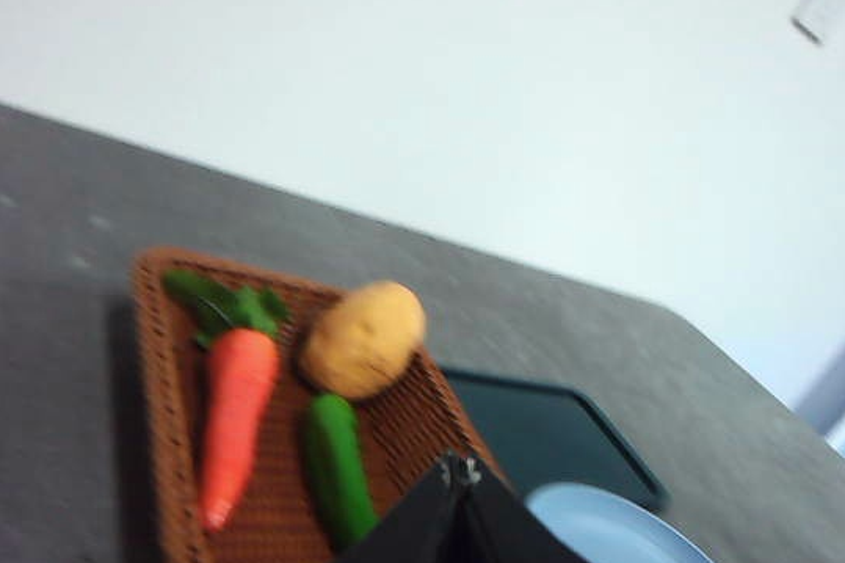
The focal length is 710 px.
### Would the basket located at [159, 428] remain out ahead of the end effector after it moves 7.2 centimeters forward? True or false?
true

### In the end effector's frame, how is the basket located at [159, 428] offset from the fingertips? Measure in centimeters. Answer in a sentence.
Go 13.3 centimeters to the left, 7.8 centimeters down and 16.6 centimeters forward.

